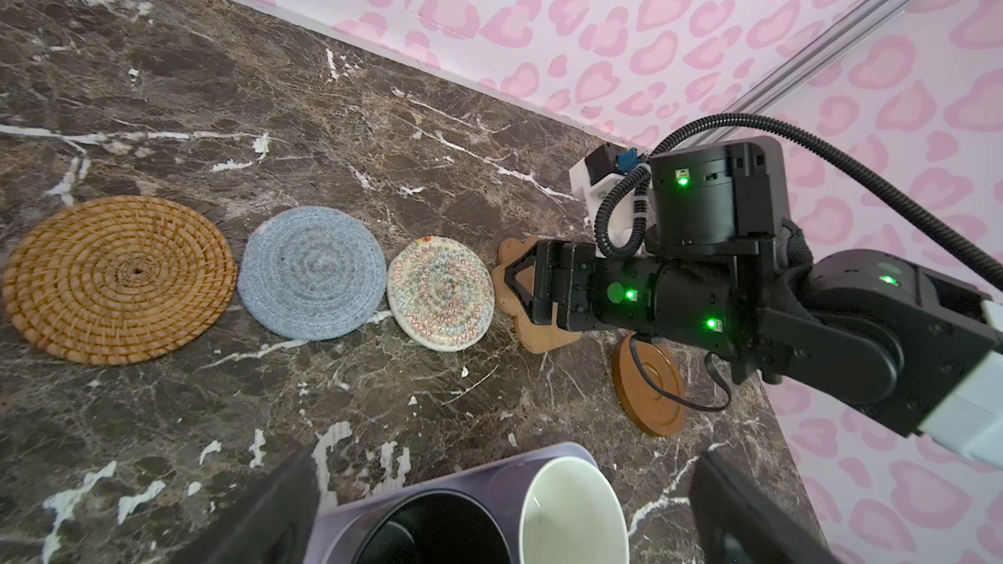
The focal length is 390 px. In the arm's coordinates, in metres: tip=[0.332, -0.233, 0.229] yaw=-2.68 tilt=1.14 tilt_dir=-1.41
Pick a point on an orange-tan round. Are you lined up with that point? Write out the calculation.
Orange-tan round: pixel (120, 278)
Going straight down, the gripper lands at: (310, 509)
Gap right in the picture ≈ -0.139 m
Gap up in the picture ≈ 0.113 m
Picture right, in the arm's axes = (cos(yaw), sin(yaw)) = (cos(-2.68), sin(-2.68)) = (-0.895, -0.445)
Picture up, in the arm's axes = (-sin(yaw), cos(yaw)) = (0.445, -0.895)
Move = gap right × picture right + gap up × picture up = -0.139 × (-0.895, -0.445) + 0.113 × (0.445, -0.895) = (0.175, -0.039) m
New position = tip + move = (0.332, -0.233) + (0.175, -0.039) = (0.507, -0.272) m
Length of the move = √(0.175² + (-0.039)²) = 0.179 m
Lined up (within 0.02 m)? 0.179 ≥ 0.02, so no
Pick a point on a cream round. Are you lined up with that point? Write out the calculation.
Cream round: pixel (440, 294)
Going straight down, the gripper lands at: (310, 509)
Gap right in the picture ≈ 0.072 m
Gap up in the picture ≈ 0.155 m
Picture right, in the arm's axes = (cos(yaw), sin(yaw)) = (cos(-2.68), sin(-2.68)) = (-0.895, -0.445)
Picture up, in the arm's axes = (-sin(yaw), cos(yaw)) = (0.445, -0.895)
Move = gap right × picture right + gap up × picture up = 0.072 × (-0.895, -0.445) + 0.155 × (0.445, -0.895) = (0.005, -0.171) m
New position = tip + move = (0.332, -0.233) + (0.005, -0.171) = (0.337, -0.404) m
Length of the move = √(0.005² + (-0.171)²) = 0.171 m
Lined up (within 0.02 m)? 0.171 ≥ 0.02, so no
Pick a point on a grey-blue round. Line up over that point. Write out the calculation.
Grey-blue round: pixel (313, 271)
Going straight down, the gripper lands at: (310, 509)
Gap right in the picture ≈ -0.035 m
Gap up in the picture ≈ 0.147 m
Picture right, in the arm's axes = (cos(yaw), sin(yaw)) = (cos(-2.68), sin(-2.68)) = (-0.895, -0.445)
Picture up, in the arm's axes = (-sin(yaw), cos(yaw)) = (0.445, -0.895)
Move = gap right × picture right + gap up × picture up = -0.035 × (-0.895, -0.445) + 0.147 × (0.445, -0.895) = (0.097, -0.116) m
New position = tip + move = (0.332, -0.233) + (0.097, -0.116) = (0.429, -0.349) m
Length of the move = √(0.097² + (-0.116)²) = 0.151 m
Lined up before moving (within 0.02 m)? 0.151 ≥ 0.02, so no
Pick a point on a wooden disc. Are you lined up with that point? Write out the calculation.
Wooden disc: pixel (652, 414)
Going straight down, the gripper lands at: (310, 509)
Gap right in the picture ≈ 0.332 m
Gap up in the picture ≈ 0.085 m
Picture right, in the arm's axes = (cos(yaw), sin(yaw)) = (cos(-2.68), sin(-2.68)) = (-0.895, -0.445)
Picture up, in the arm's axes = (-sin(yaw), cos(yaw)) = (0.445, -0.895)
Move = gap right × picture right + gap up × picture up = 0.332 × (-0.895, -0.445) + 0.085 × (0.445, -0.895) = (-0.259, -0.224) m
New position = tip + move = (0.332, -0.233) + (-0.259, -0.224) = (0.073, -0.457) m
Length of the move = √((-0.259)² + (-0.224)²) = 0.342 m
Lined up (within 0.02 m)? 0.342 ≥ 0.02, so no
